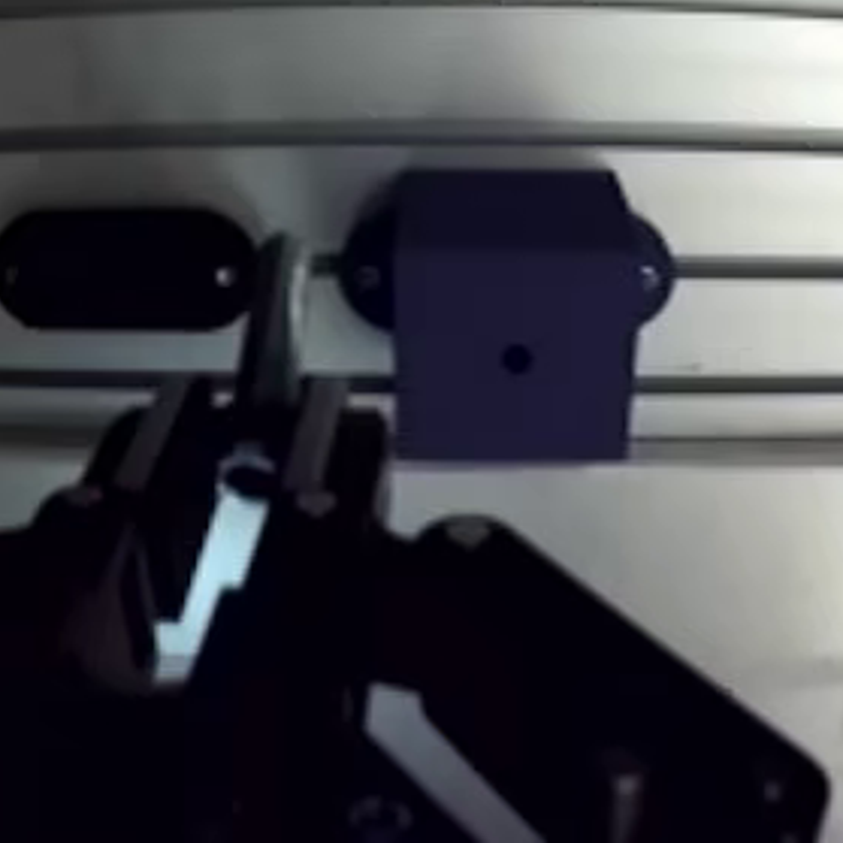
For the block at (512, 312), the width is 7.4 centimetres.
